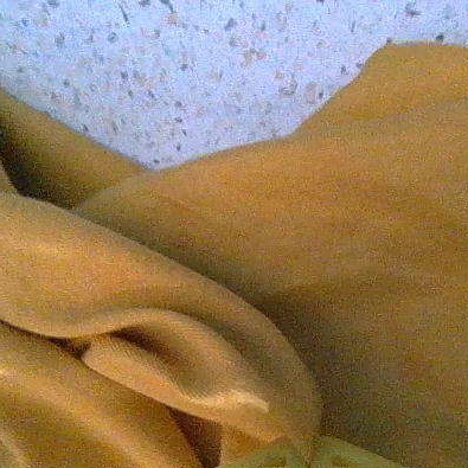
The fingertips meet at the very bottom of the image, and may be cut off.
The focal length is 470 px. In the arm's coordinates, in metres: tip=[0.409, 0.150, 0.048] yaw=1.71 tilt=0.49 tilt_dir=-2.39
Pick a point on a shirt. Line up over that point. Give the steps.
Shirt: pixel (280, 392)
Going straight down, the gripper lands at: (337, 423)
Gap right in the picture: about -0.005 m
Gap up in the picture: about 0.015 m
Picture right, in the arm's axes = (cos(yaw), sin(yaw)) = (cos(1.71), sin(1.71)) = (-0.139, 0.990)
Picture up, in the arm's axes = (-sin(yaw), cos(yaw)) = (-0.990, -0.139)
Move = gap right * picture right + gap up * picture up = -0.005 * (-0.139, 0.990) + 0.015 * (-0.990, -0.139) = (-0.014, -0.007) m
Goal = tip + move = (0.409, 0.150) + (-0.014, -0.007) = (0.395, 0.143) m
Distance to move = sqrt((-0.014)^2 + (-0.007)^2) = 0.016 m
Lined up before moving (within 0.02 m)? 0.016 < 0.02, so yes
